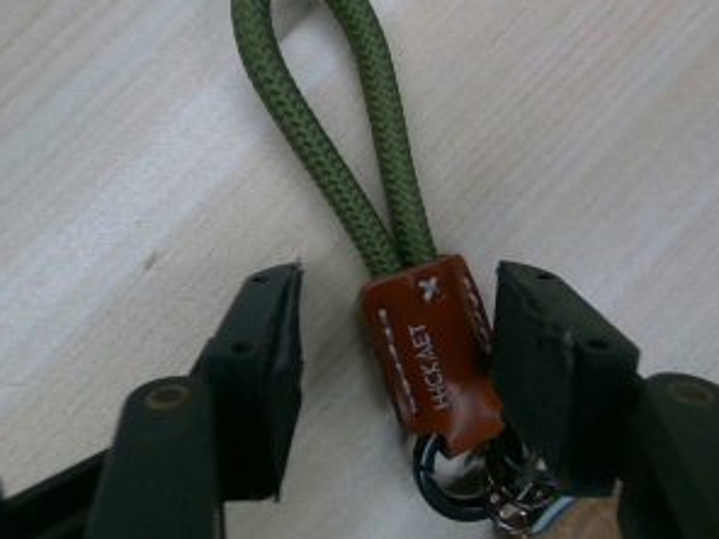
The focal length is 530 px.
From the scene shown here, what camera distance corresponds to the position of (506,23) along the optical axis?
112 mm

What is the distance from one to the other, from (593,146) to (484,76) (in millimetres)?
29

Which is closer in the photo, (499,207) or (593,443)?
(593,443)

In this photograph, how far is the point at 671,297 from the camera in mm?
122

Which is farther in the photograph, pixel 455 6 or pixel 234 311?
pixel 455 6

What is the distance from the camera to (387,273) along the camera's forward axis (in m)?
0.106

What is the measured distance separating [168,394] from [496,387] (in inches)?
2.51

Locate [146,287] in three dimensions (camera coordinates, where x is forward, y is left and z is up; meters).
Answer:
(0.109, 0.044, -0.004)

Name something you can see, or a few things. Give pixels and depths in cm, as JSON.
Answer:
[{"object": "keychain", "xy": [431, 345], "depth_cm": 10.3}]

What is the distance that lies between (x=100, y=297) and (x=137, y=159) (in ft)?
0.096

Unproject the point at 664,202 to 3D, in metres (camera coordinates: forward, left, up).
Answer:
(0.119, -0.069, 0.015)

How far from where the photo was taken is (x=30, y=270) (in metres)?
0.106

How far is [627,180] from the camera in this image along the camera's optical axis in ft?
0.387

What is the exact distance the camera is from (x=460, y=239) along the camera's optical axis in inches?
4.52

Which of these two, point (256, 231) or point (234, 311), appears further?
point (256, 231)

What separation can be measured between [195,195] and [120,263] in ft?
0.068

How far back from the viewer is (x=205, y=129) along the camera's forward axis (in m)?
0.107

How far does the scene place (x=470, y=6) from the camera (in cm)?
11.1
